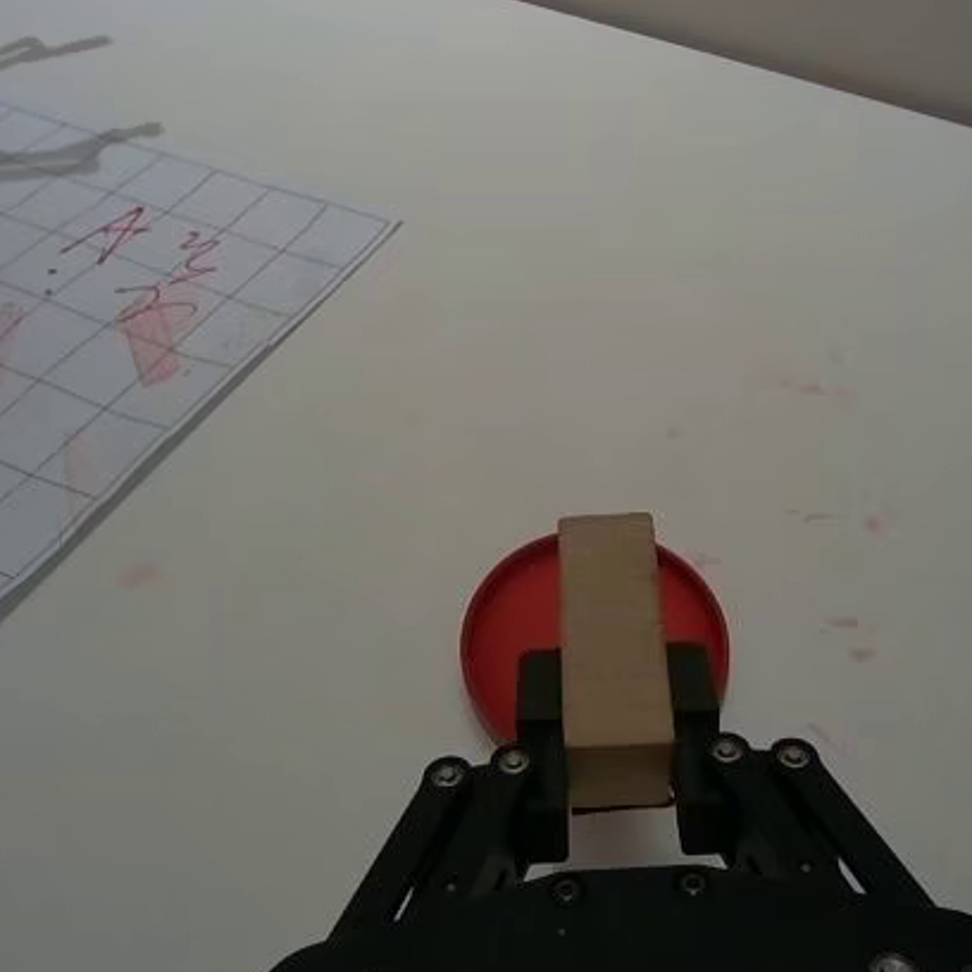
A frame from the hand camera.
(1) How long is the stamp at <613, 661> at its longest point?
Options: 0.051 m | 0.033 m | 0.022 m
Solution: 0.051 m
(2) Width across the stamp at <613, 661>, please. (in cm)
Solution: 1.8 cm
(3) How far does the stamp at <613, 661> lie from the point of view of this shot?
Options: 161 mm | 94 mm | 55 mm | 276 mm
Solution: 161 mm
